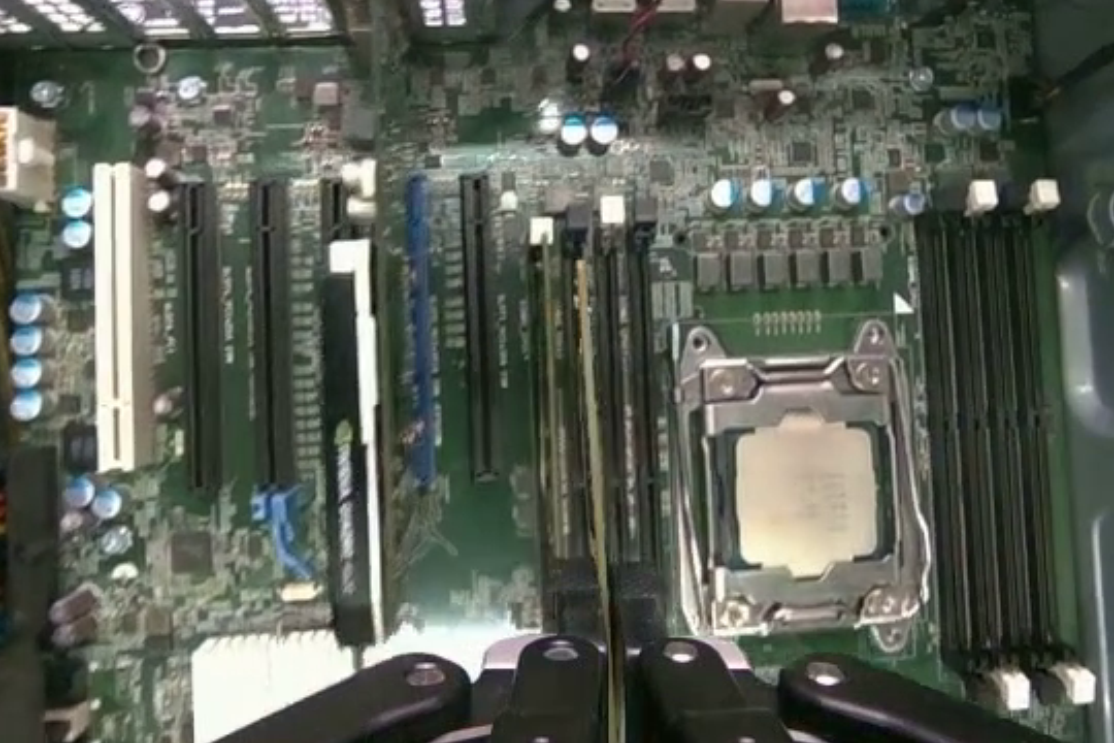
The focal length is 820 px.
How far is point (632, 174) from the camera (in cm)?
25.4
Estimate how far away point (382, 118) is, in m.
0.18
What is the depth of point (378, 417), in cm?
17.5
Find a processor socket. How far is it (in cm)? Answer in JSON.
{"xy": [801, 529], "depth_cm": 24.5}
